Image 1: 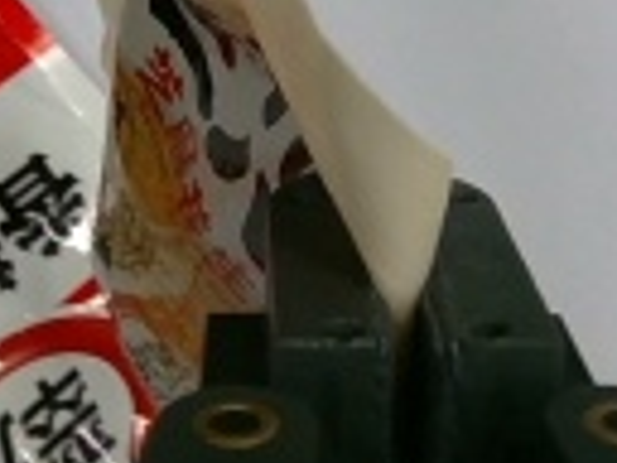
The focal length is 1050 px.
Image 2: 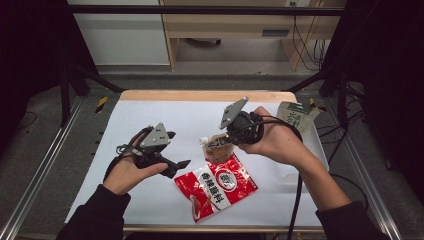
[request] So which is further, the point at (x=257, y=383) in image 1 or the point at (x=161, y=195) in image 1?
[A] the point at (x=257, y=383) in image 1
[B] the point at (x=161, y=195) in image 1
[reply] B
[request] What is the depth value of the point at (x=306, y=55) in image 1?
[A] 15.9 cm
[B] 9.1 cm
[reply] B
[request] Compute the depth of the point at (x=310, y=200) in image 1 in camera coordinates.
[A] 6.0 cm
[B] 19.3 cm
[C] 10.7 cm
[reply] C
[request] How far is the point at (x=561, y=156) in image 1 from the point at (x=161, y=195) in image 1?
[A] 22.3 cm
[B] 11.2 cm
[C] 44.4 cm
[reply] A
